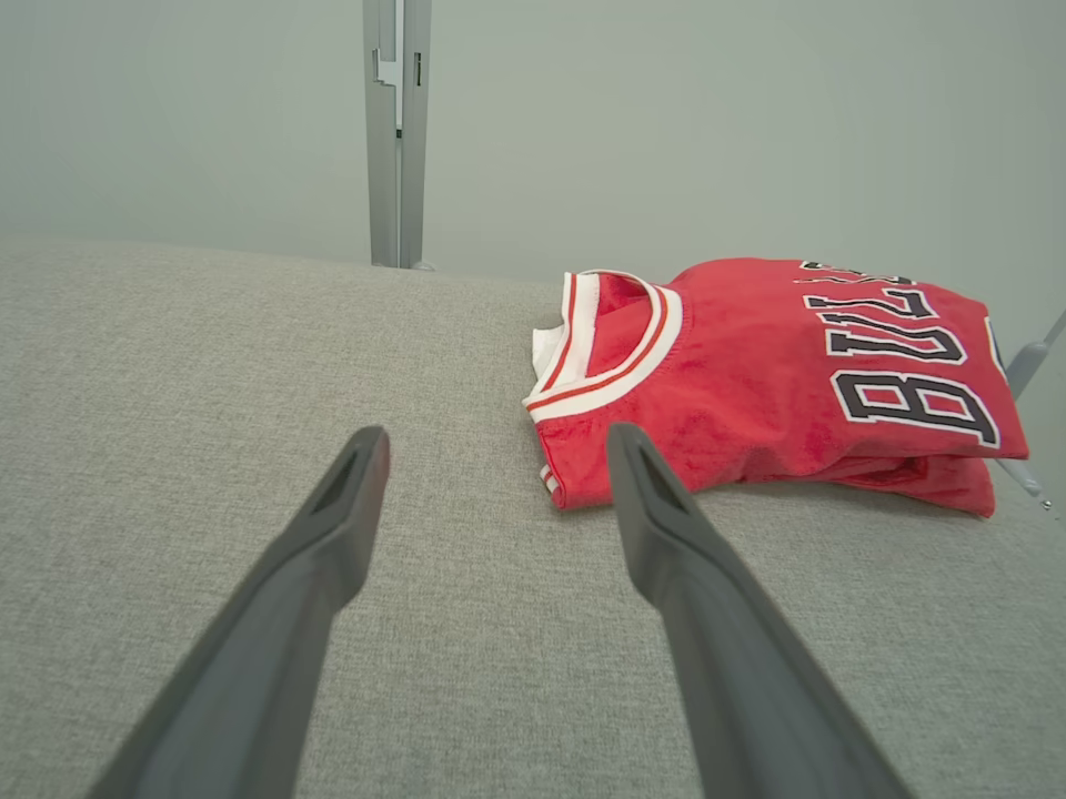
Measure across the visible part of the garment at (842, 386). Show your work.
Real size ≈ 21.3 cm
Endpoints: (538, 380), (1010, 390)
Size in pixels = √((1010 - 538)² + (390 - 380)²) = 472 px
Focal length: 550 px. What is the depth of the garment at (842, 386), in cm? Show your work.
Distance from the camera = focal length × real size / size in pixels = 550 × 21.3 / 472 = 24.8 cm
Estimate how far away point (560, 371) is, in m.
0.29
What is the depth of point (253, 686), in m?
0.06
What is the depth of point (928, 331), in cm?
25.5
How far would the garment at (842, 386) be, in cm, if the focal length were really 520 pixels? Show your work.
Distance from the camera = focal length × real size / size in pixels = 520 × 21.3 / 472 = 23.5 cm
